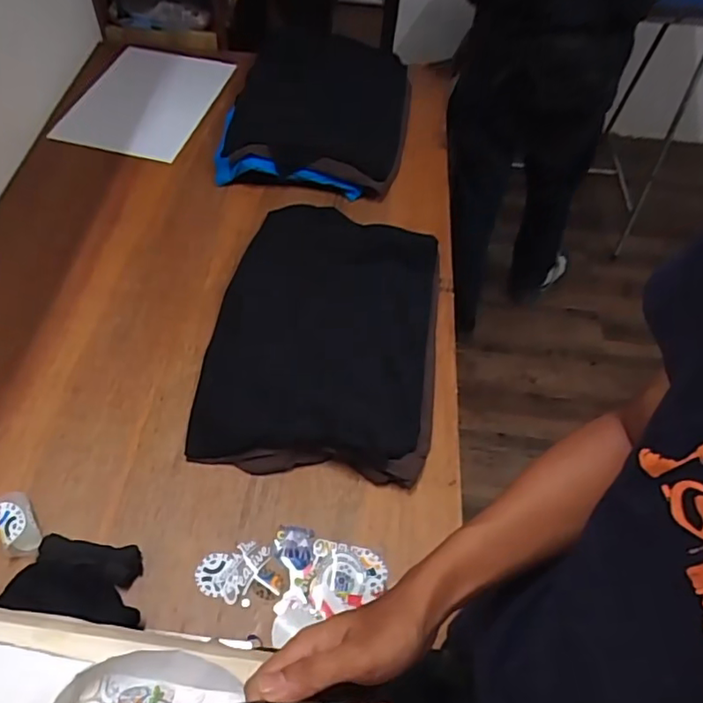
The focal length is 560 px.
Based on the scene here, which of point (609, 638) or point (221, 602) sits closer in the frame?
point (609, 638)

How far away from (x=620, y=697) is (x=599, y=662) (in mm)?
22

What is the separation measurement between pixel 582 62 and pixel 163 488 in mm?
1294

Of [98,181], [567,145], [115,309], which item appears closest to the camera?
[115,309]

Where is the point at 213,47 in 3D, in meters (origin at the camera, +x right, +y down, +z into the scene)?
(-0.372, -0.799, 1.552)

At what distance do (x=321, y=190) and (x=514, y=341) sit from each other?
1139 mm

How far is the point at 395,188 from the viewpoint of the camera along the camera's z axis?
1217 millimetres

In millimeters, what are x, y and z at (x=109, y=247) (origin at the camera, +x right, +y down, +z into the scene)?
(-444, -189, 1016)

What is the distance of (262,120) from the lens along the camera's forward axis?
1489 millimetres

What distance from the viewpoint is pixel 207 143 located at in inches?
48.93

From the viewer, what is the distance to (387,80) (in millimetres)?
1564

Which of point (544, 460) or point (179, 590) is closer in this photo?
point (544, 460)

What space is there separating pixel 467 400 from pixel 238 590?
130.6cm

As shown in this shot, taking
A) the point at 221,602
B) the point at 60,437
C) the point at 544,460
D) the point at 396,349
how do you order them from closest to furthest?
1. the point at 544,460
2. the point at 221,602
3. the point at 60,437
4. the point at 396,349

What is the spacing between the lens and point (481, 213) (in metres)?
2.026

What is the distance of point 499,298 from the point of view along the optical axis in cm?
212.6

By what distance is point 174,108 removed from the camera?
1.372 m

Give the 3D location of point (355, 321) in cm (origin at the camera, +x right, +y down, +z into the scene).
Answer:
(0.4, -5.2, 104.4)

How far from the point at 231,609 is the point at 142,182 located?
89.8 cm

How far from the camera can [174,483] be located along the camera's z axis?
0.756m

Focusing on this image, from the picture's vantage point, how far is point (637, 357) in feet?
6.781

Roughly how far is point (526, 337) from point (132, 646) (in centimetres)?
183.5

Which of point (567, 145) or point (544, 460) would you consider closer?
point (544, 460)
